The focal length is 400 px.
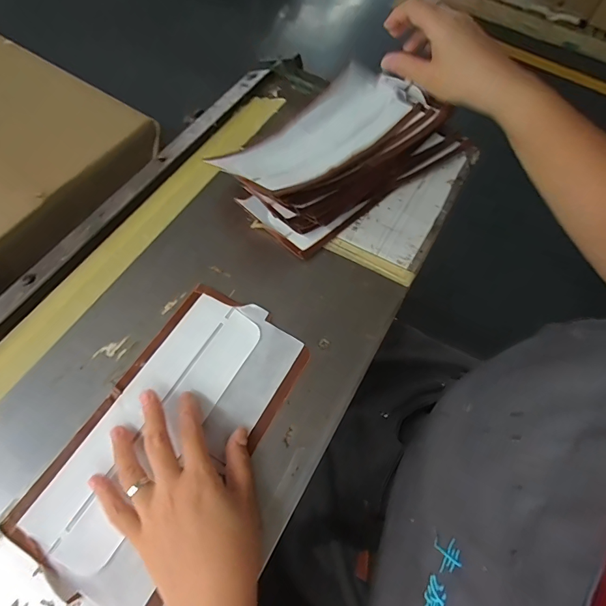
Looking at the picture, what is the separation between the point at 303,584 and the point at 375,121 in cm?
51.8

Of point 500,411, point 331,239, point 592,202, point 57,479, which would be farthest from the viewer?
point 331,239

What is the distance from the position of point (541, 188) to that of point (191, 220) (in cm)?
33.7

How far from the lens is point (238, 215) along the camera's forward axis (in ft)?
1.361

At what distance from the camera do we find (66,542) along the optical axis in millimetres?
271

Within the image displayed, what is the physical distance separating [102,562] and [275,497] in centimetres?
12.2

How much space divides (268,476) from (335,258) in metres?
0.209

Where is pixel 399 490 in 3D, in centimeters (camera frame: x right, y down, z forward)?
(7.0, 13.5, 28.5)

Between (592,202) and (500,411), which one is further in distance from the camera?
(592,202)

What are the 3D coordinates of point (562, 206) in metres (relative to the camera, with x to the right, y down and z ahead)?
(0.227, -0.085, 0.345)

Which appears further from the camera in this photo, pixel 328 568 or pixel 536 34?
pixel 536 34

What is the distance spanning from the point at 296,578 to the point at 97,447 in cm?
27.8

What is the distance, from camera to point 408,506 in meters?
0.262

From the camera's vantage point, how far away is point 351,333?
359mm

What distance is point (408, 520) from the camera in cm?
25.3

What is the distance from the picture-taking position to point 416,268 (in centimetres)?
39.3

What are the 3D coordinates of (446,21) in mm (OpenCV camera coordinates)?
(123, -241, 339)

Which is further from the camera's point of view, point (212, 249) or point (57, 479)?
point (212, 249)

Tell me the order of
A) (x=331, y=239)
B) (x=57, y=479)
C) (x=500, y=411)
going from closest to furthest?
(x=500, y=411)
(x=57, y=479)
(x=331, y=239)

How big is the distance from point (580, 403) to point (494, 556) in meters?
0.087

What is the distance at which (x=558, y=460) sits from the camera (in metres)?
0.188

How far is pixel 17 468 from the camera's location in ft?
0.976

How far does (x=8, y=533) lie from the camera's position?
27.2 centimetres
